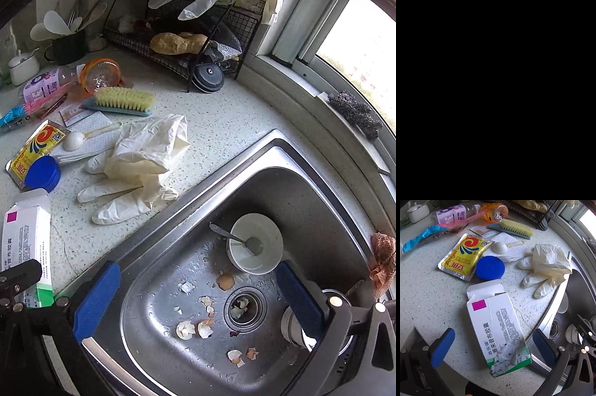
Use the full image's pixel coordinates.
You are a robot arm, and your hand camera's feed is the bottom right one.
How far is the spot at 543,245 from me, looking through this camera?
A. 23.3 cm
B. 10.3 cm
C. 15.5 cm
C.
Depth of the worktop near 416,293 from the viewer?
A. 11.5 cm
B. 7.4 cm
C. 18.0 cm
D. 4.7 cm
A.
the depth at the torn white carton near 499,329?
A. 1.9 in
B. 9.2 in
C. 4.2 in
C.
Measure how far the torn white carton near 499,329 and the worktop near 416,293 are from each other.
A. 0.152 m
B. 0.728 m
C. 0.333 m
A.
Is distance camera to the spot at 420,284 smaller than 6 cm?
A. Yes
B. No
B.
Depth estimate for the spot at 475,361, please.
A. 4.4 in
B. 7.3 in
A.
